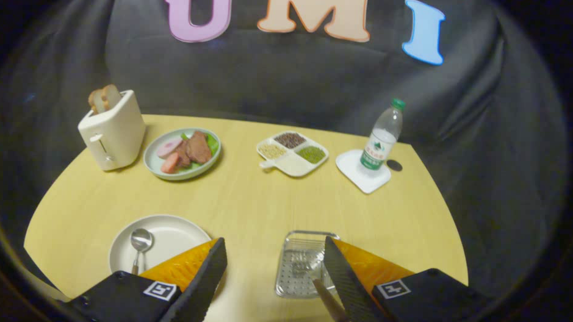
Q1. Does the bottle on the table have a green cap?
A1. Yes, the bottle has a green cap.

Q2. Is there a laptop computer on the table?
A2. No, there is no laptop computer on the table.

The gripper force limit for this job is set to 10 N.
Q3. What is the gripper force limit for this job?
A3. 10 N.

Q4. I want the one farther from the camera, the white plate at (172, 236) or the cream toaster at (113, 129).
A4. the cream toaster

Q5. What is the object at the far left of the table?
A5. A white toaster.

